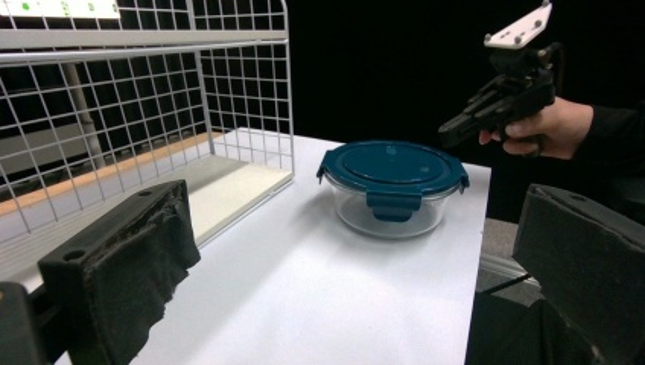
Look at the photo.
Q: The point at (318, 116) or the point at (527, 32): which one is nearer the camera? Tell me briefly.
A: the point at (527, 32)
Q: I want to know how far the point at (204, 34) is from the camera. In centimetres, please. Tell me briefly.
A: About 29.1 centimetres.
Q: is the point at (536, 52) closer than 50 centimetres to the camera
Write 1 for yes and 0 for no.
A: 1
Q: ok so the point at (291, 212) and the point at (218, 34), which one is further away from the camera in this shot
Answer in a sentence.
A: That's the point at (291, 212).
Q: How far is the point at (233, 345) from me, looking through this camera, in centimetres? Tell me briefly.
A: About 23.1 centimetres from the camera.
